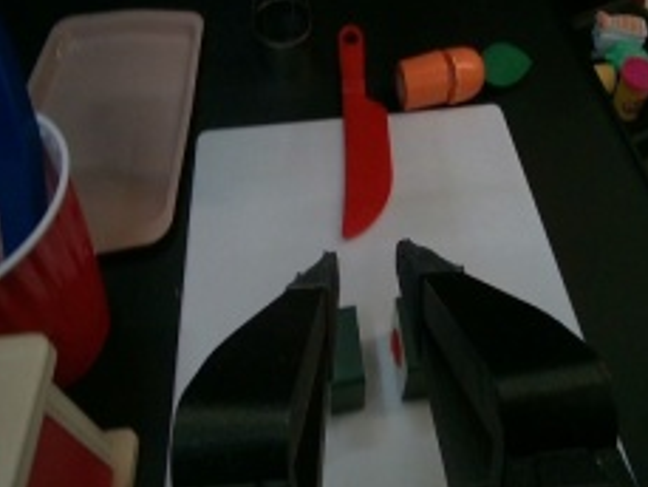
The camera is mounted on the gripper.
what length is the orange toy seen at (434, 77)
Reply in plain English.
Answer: In the real world, the longest dimension of the orange toy seen at (434, 77) is about 3.1in.
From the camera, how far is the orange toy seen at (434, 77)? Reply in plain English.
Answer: The depth of the orange toy seen at (434, 77) is 14.6in.
